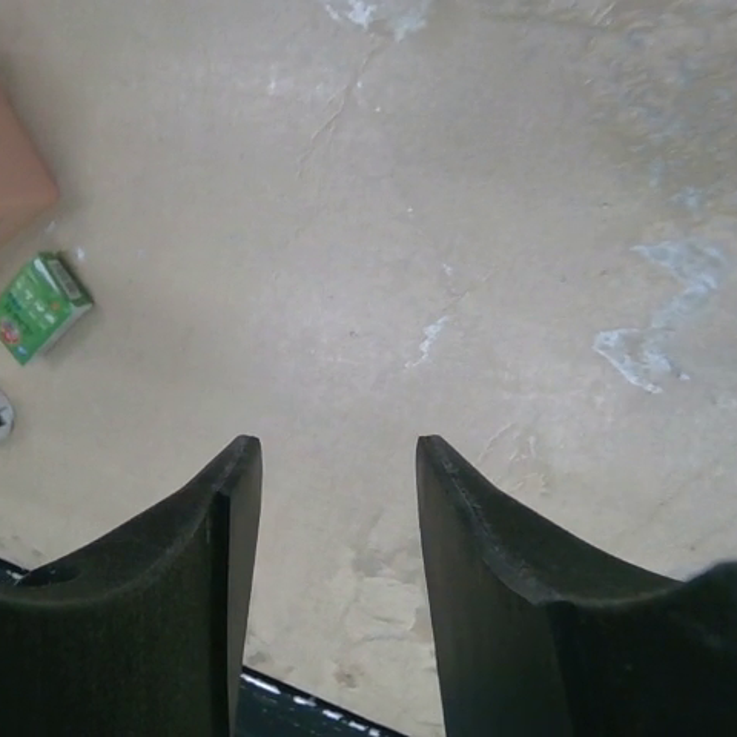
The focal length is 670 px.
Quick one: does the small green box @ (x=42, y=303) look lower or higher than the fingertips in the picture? higher
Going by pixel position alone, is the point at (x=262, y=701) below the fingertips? yes
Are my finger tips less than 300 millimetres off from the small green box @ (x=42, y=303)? yes
